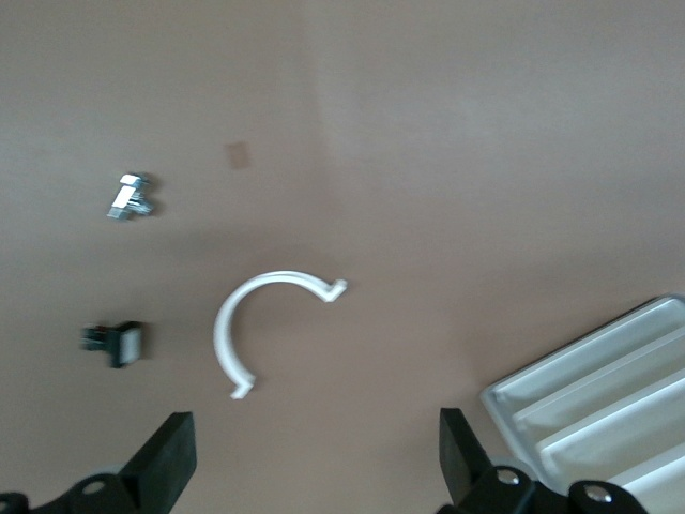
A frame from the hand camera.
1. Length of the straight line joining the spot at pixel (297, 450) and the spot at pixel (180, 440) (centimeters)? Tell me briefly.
Approximately 46.5 cm.
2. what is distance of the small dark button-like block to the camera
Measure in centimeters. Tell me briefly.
About 48.6 cm from the camera.
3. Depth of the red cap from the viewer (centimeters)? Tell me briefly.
No red cap in view, so I can't say.
